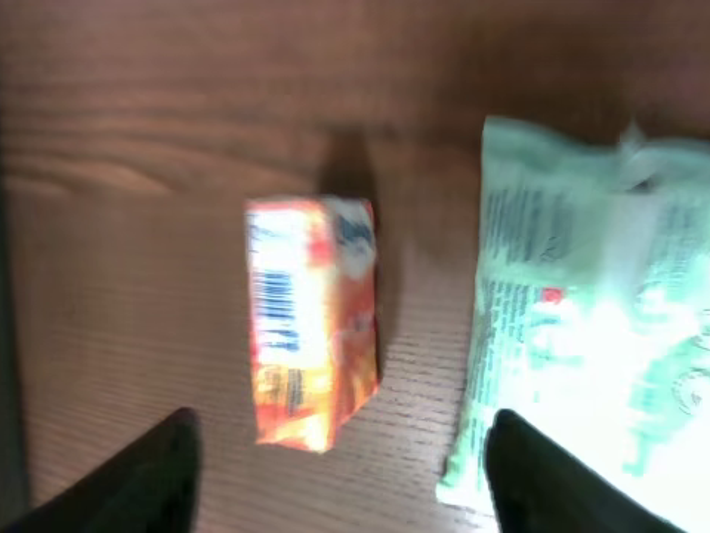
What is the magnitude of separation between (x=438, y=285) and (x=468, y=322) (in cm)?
1.7

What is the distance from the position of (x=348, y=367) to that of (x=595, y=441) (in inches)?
2.90

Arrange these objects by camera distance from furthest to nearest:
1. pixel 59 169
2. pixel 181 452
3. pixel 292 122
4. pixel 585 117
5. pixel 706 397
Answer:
pixel 59 169 → pixel 292 122 → pixel 585 117 → pixel 706 397 → pixel 181 452

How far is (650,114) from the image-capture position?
148 mm

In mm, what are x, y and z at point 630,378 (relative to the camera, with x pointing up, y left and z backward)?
(-31, -75, -133)

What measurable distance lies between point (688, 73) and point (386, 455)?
0.16 metres

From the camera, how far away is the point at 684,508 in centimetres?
13.5

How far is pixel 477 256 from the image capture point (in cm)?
17.0

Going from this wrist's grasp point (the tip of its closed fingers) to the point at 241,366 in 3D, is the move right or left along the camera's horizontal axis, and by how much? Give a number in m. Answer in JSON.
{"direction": "left", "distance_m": 0.046}

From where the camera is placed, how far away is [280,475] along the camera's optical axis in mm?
207

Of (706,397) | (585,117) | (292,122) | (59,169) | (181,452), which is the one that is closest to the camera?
(181,452)

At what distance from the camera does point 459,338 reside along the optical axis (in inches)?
6.89

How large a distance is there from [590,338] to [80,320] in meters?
0.23

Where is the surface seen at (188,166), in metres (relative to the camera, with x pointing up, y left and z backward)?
(0.043, 0.072, -0.206)

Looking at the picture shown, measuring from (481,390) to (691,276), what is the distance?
0.07m

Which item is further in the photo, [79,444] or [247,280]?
[79,444]

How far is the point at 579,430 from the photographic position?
139mm

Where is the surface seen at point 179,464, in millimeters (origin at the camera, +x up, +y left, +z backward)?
(-35, 31, -84)

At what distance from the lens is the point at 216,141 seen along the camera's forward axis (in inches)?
7.86

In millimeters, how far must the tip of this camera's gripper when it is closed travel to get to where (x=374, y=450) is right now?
104

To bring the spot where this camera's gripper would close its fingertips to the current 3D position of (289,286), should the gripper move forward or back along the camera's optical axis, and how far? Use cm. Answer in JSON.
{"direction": "forward", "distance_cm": 3.7}

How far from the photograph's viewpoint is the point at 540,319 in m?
0.14

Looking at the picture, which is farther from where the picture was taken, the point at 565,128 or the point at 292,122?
the point at 292,122

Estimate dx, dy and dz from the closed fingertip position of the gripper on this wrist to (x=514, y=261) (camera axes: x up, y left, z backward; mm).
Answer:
(35, -50, -47)

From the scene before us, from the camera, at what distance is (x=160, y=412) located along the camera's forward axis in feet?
0.74

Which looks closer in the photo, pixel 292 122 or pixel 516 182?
pixel 516 182

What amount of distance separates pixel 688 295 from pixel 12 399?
31.1 centimetres
